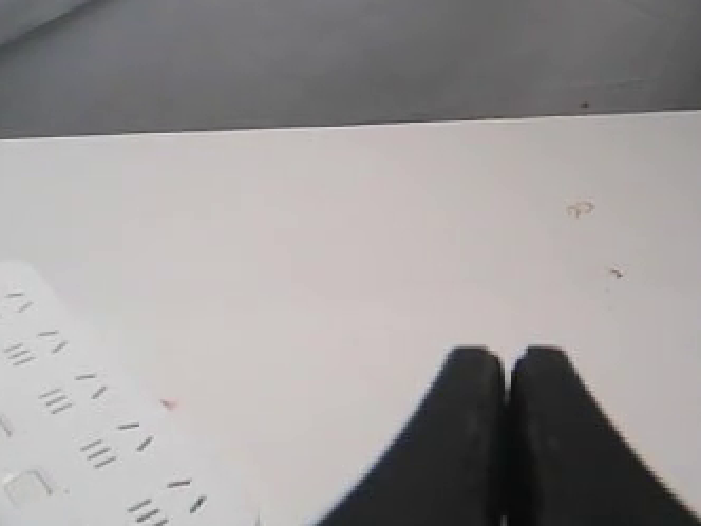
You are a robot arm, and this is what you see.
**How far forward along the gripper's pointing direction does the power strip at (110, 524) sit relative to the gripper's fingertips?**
Roughly 186 mm.

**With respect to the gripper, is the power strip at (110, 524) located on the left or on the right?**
Left.

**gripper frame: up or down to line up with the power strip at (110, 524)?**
Down.

